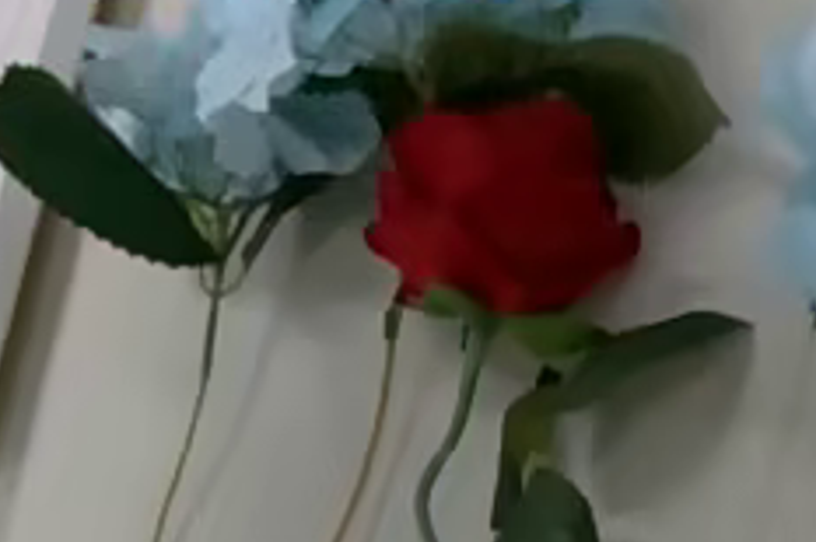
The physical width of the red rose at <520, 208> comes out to 72mm.
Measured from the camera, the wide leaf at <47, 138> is 442mm away.
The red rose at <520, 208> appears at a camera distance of 387mm.
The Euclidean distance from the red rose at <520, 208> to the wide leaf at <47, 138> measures 167mm.
